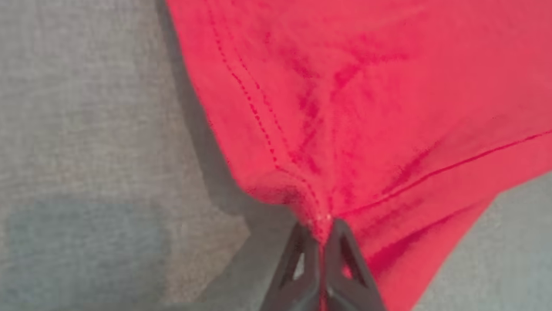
From the camera, how far is the surface at (396, 157)?
(A) 0.083 m
(B) 0.153 m
(C) 0.515 m
(D) 0.281 m

B

So how far away from us is the surface at (176, 90) in this picture?
(A) 0.724 m
(B) 0.406 m
(C) 0.227 m
(D) 0.127 m

D

Now find how far the surface at (537, 212) is from the surface at (2, 123).
(A) 0.243 m
(B) 1.664 m
(C) 0.876 m
(D) 0.461 m

A

For my depth test, please say which of the surface at (93, 30) and the surface at (443, 153) is the farther object.
(A) the surface at (443, 153)
(B) the surface at (93, 30)

A

What's the camera's distance to the surface at (2, 123)?
(A) 0.109 m
(B) 0.034 m
(C) 0.061 m

A

